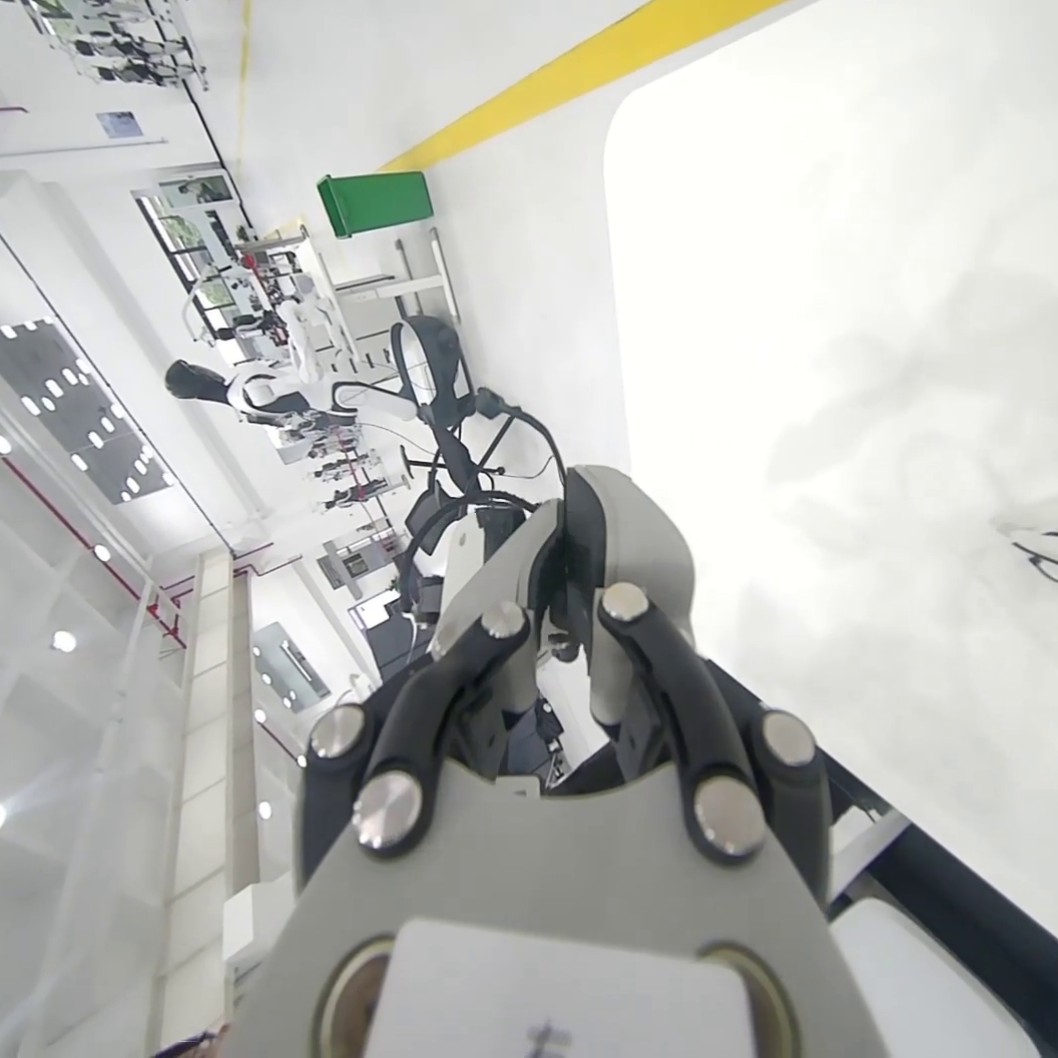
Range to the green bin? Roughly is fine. 7 feet
